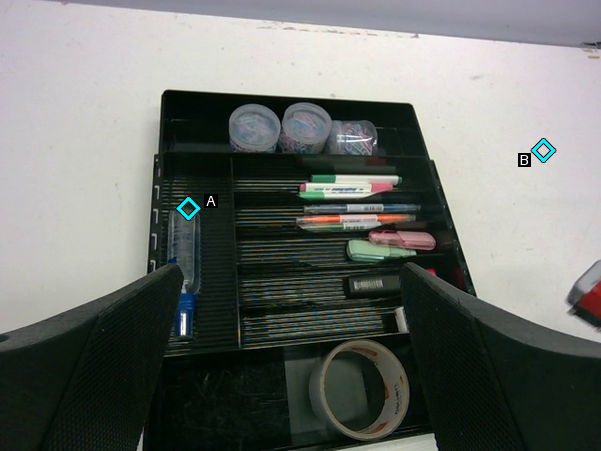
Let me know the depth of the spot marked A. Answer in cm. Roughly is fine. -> 41 cm
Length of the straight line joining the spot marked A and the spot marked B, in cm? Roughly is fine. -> 55 cm
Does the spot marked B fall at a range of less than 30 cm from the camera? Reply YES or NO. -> NO
